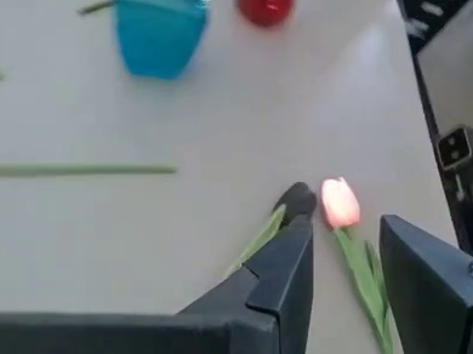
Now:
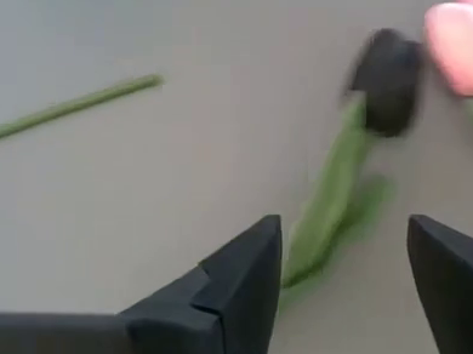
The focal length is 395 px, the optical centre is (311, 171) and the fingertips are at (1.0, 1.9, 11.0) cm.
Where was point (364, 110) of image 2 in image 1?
[283, 218]
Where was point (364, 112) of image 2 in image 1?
[282, 216]
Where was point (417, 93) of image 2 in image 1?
[310, 218]
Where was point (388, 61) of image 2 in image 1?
[299, 197]
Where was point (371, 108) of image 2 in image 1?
[286, 217]
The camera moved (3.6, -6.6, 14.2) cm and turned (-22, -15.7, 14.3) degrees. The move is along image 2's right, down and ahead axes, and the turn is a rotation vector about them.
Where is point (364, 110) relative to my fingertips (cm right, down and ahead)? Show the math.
Match in image 1: (283, 218)
Lens distortion: small
With the camera's turn undone = (283, 218) rotated by (22, 15.7, -14.3) degrees = (387, 55)
Parallax in y = 55 - 110 = -55 px
Pixels from centre = 55 - 171 = -116 px
Depth = (focal length * move down - pixels from centre * move ahead) / parallax = (395 * (-6.6) - (-116) * 14.2) / (-55) = (-2607 - (-1647.2)) / (-55) = -959.8 / (-55) = 17.5 cm
Right of the camera = (x - centre x) * depth / focal length = (364 - 311) * 17.5 / 395 = 2.3 cm
Down from the camera = (y - centre y) * depth / focal length = (110 - 171) * 17.5 / 395 = -2.7 cm
Offset = (right, down, depth) - fingertips = (2.3, -2.7, 17.5) - (1.0, 1.9, 11.0) = (1.3, -4.6, 6.5) cm
Would the fingertips close on that exact spot? no
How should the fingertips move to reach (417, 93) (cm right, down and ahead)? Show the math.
Match in image 1: (310, 218)
Lens distortion: small
With the camera's turn undone = (310, 218) rotated by (22, 15.7, -14.3) degrees = (415, 47)
Parallax in y = 47 - 93 = -46 px
Pixels from centre = 47 - 171 = -124 px
Depth = (focal length * move down - pixels from centre * move ahead) / parallax = (395 * (-6.6) - (-124) * 14.2) / (-46) = (-2607 - (-1760.8)) / (-46) = -846.2 / (-46) = 18.4 cm
Right of the camera = (x - centre x) * depth / focal length = (417 - 311) * 18.4 / 395 = 4.9 cm
Down from the camera = (y - centre y) * depth / focal length = (93 - 171) * 18.4 / 395 = -3.6 cm
Offset = (right, down, depth) - fingertips = (4.9, -3.6, 18.4) - (1.0, 1.9, 11.0) = (3.9, -5.5, 7.4) cm
Would the fingertips close on that exact spot? no
